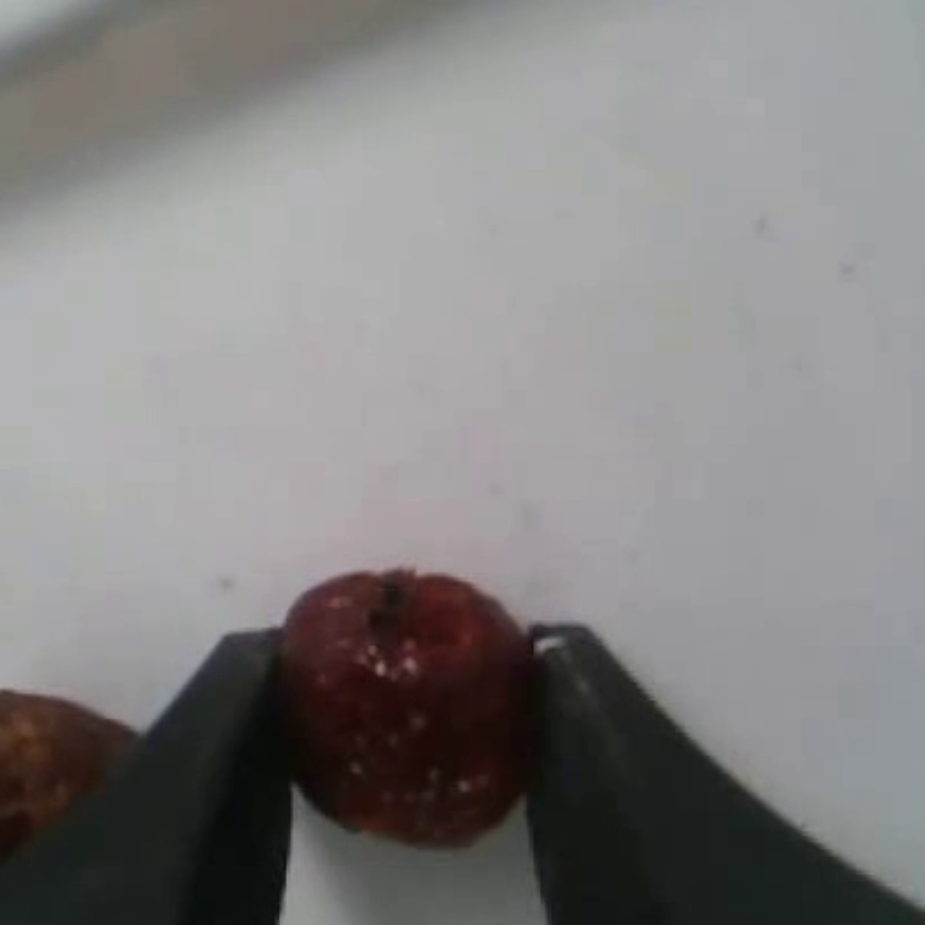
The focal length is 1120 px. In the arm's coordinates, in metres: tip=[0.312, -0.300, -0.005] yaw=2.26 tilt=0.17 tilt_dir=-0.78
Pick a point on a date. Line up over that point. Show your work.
Date: pixel (399, 720)
Going straight down, the gripper lands at: (410, 711)
Gap right in the picture: about 0.001 m
Gap up in the picture: about 0.009 m
Picture right, in the arm's axes = (cos(yaw), sin(yaw)) = (cos(2.26), sin(2.26)) = (-0.636, 0.772)
Picture up, in the arm's axes = (-sin(yaw), cos(yaw)) = (-0.772, -0.636)
Move = gap right * picture right + gap up * picture up = 0.001 * (-0.636, 0.772) + 0.009 * (-0.772, -0.636) = (-0.008, -0.005) m
New position = tip + move = (0.312, -0.300) + (-0.008, -0.005) = (0.304, -0.305) m
Length of the move = sqrt((-0.008)^2 + (-0.005)^2) = 0.009 m
Lined up before moving (within 0.02 m)? 0.009 < 0.02, so yes
